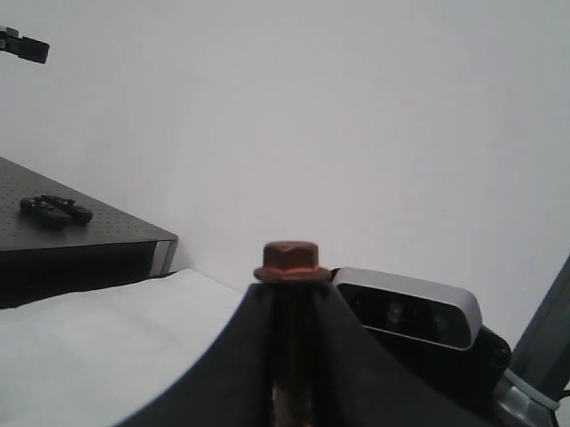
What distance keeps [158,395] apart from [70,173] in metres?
0.731

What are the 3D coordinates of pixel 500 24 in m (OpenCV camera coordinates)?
(0.333, -0.265, 0.690)

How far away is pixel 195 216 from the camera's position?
0.901 meters

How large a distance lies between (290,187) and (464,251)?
315mm

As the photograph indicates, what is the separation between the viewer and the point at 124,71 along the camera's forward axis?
97.4 centimetres

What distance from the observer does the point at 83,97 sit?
102.1cm

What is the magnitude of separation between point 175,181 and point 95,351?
46.3 centimetres

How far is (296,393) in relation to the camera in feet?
0.336

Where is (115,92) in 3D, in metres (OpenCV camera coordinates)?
(-0.378, -0.227, 0.984)

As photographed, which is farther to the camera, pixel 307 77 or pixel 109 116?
pixel 109 116

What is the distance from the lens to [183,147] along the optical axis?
91.2 centimetres

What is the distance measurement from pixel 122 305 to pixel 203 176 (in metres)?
0.326

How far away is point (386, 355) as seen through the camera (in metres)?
0.081

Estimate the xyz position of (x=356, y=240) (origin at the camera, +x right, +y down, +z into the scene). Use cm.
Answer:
(12.4, 8.1, 76.9)

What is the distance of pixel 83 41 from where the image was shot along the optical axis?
1.022 metres

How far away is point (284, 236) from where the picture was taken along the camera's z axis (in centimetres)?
82.2

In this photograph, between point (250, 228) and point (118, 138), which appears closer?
point (250, 228)

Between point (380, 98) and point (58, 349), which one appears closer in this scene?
point (58, 349)

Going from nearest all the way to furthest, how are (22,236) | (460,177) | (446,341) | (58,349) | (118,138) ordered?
(446,341), (58,349), (22,236), (460,177), (118,138)

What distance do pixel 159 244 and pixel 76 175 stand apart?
0.327 metres

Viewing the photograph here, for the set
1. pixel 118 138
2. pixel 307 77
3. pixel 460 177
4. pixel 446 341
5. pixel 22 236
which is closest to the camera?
pixel 446 341

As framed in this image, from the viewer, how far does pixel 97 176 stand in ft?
3.301

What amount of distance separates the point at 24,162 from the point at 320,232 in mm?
787
